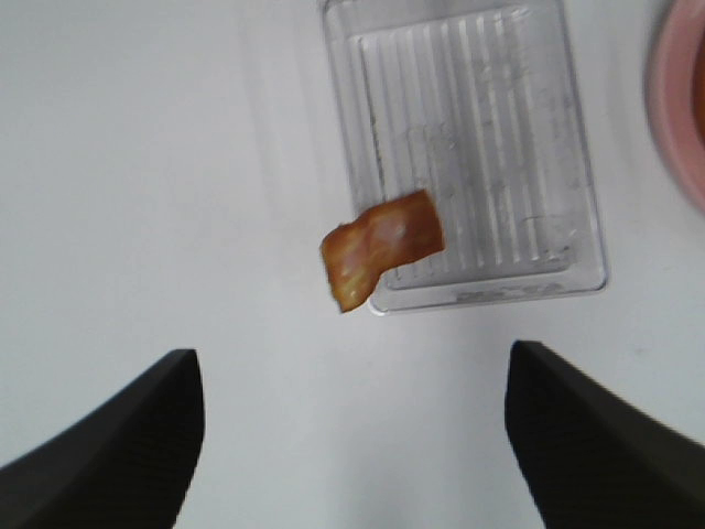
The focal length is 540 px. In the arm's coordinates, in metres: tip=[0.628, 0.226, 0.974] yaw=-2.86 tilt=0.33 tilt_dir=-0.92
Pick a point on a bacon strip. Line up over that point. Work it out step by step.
Bacon strip: at (394, 234)
Where the gripper would land: (387, 269)
Error right in the picture ≈ 0.004 m
Error up in the picture ≈ 0.022 m
Picture right, in the arm's axes = (cos(yaw), sin(yaw)) = (cos(-2.86), sin(-2.86)) = (-0.961, -0.278)
Picture up, in the arm's axes = (-sin(yaw), cos(yaw)) = (0.278, -0.961)
Move = error right * picture right + error up * picture up = 0.004 * (-0.961, -0.278) + 0.022 * (0.278, -0.961) = (0.002, -0.022) m
New position = tip + move = (0.628, 0.226) + (0.002, -0.022) = (0.630, 0.204) m
Distance to move = sqrt(0.002^2 + (-0.022)^2) = 0.022 m
Already lined up (within 0.02 m)? 0.022 >= 0.02, so no
